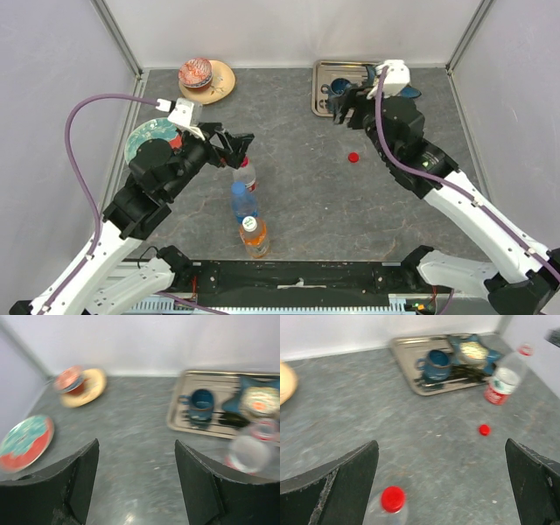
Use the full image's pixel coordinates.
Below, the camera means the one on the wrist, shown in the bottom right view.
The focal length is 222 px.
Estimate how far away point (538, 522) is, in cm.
9.9
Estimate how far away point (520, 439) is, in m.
0.628
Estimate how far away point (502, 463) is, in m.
0.566
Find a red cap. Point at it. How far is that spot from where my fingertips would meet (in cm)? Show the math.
Where the fingertips would meet: pixel (441, 446), depth ≈ 14.9 cm
Red cap: pixel (393, 499), depth ≈ 27.9 cm
Forward = object depth − fingertip depth = 27.9 − 14.9 = 13.0 cm
Right of the fingertips ≈ -6.3 cm
Down from the fingertips ≈ 8.4 cm
Straight-line distance = √(forward² + right² + down²) = √(13.0² + (-6.3)² + 8.4²) = 16.7 cm
